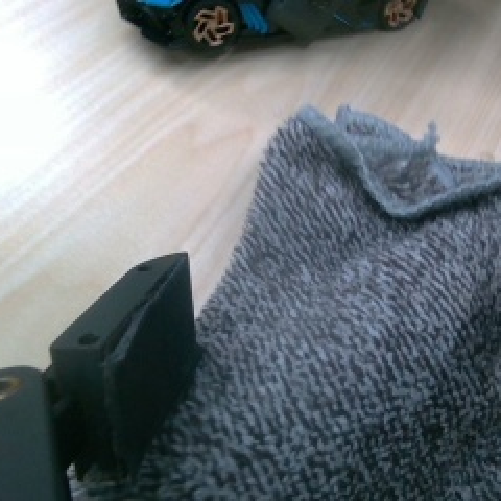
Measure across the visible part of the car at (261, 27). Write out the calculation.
Actual size: about 12.4 cm
Opposite edges: (138, 27), (403, 27)
Size in pixels = 403 - 138 = 265 px
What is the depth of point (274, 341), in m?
0.098
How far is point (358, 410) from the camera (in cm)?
8.6
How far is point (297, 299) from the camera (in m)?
0.106
